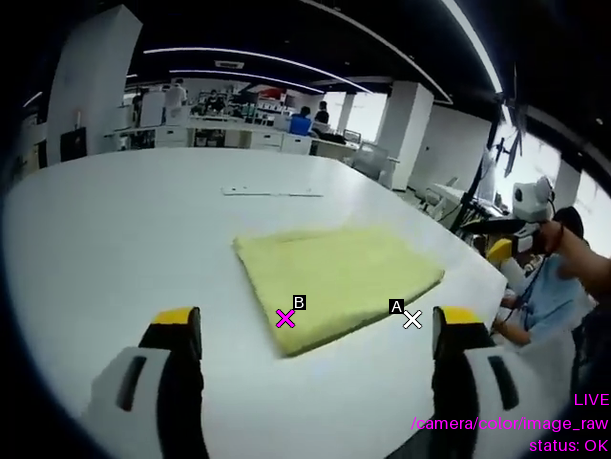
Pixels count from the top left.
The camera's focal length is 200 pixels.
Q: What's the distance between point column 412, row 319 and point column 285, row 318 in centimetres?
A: Around 19.2 cm, point to point.
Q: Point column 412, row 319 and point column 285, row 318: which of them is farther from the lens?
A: Looks like point column 412, row 319.
